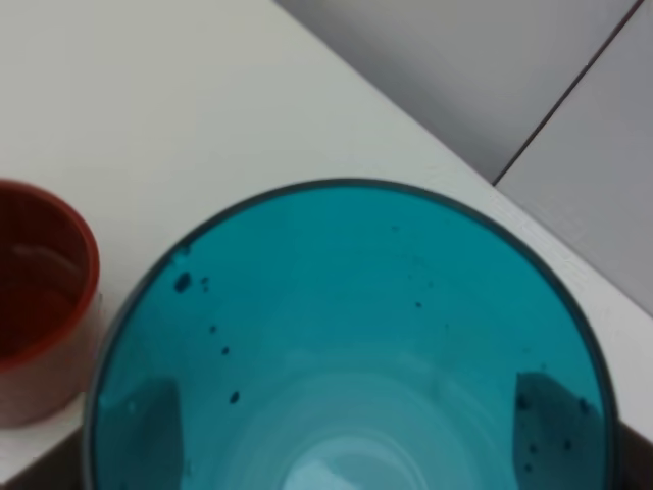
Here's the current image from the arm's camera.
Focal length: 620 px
- camera to the red cup at pixel 36,295 longer than camera to the surface at 370,146? True or false?
- false
- Give me the range from the camera to the surface at 221,112. Answer in a sentence.
- The surface at 221,112 sits about 40.3 cm away.
- Has the surface at 7,38 got more than 20 cm of space between it and the camera? True or false?
- true
